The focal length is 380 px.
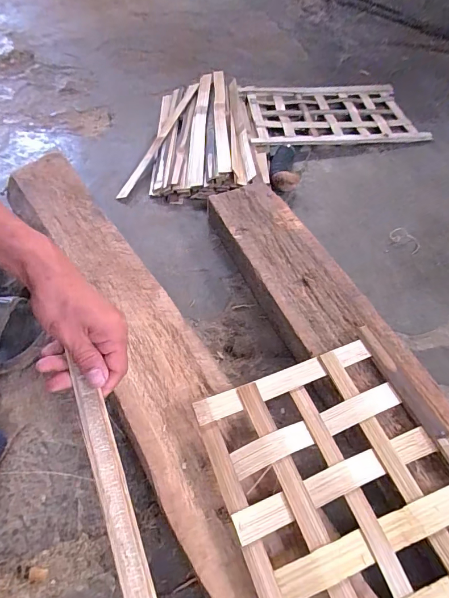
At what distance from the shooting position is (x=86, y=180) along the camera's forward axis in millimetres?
742

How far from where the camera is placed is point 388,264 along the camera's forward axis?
23.31 inches

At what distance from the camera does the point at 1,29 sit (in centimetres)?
144.0

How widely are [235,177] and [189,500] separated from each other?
512 mm

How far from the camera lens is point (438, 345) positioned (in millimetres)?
498

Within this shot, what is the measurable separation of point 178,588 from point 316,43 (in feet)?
4.901

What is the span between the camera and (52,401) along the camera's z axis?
478 millimetres

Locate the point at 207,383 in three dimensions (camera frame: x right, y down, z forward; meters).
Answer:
(-0.019, 0.094, 0.422)

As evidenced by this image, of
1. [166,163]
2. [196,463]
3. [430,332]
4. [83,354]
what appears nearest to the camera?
[83,354]

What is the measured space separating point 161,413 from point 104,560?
14.7cm

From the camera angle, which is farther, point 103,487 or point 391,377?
point 391,377

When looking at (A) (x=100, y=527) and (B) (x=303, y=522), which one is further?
(A) (x=100, y=527)

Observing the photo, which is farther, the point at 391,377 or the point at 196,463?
the point at 391,377

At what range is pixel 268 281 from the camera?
0.509 meters

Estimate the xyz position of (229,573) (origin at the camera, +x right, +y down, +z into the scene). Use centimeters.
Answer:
(0.4, 22.9, 31.6)

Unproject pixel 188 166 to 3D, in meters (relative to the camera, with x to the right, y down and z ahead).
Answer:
(-0.066, -0.245, 0.703)

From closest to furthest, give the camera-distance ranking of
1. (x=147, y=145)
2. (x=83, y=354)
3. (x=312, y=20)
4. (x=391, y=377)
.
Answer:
(x=83, y=354), (x=391, y=377), (x=147, y=145), (x=312, y=20)

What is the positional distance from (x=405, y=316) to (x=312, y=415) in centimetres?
23.5

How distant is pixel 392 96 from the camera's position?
864 mm

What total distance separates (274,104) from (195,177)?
0.314m

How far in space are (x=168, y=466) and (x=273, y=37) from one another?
56.87 inches

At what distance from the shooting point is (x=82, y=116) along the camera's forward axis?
0.890 metres

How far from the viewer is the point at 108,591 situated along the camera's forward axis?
0.353 metres
